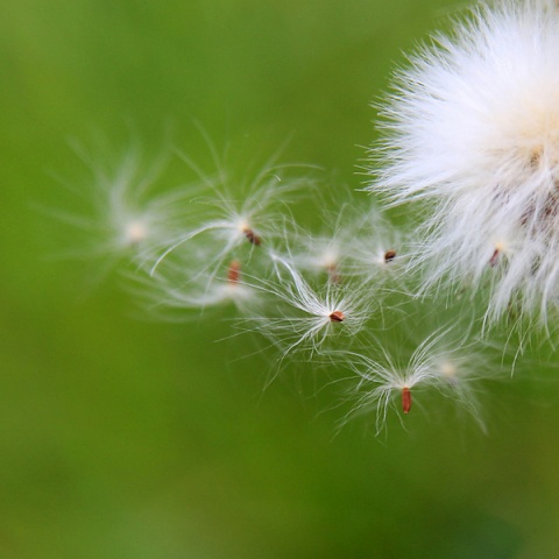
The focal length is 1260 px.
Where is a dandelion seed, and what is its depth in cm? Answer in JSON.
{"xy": [309, 309], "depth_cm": 12.2}
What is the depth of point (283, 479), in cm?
15.1
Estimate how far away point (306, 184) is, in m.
0.147
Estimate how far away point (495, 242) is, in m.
0.116
